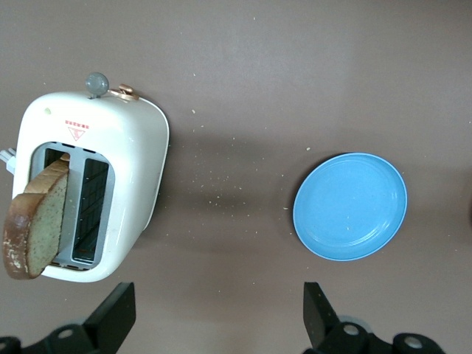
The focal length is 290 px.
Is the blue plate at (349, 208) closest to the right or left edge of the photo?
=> right
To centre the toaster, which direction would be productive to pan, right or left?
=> left
